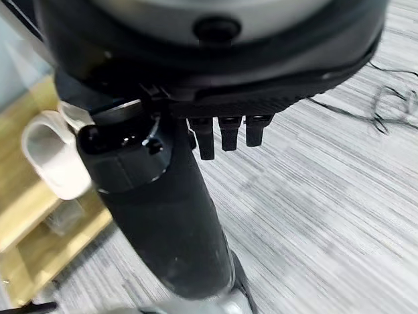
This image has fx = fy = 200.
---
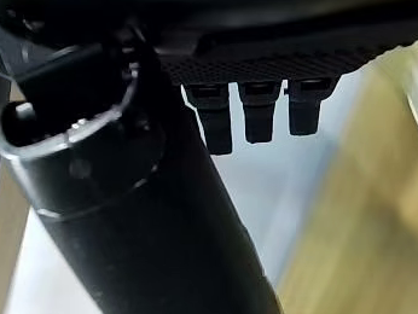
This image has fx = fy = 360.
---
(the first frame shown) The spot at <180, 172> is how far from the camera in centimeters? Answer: 8.0
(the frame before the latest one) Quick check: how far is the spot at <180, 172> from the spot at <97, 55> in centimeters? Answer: 4.7
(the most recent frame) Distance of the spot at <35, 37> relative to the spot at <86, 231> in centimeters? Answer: 3.3
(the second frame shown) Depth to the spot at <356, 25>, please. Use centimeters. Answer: 5.7
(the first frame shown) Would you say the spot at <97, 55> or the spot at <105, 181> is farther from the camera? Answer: spot at <105, 181>
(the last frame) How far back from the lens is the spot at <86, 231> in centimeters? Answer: 6.4
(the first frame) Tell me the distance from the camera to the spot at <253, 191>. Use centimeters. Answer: 66.0
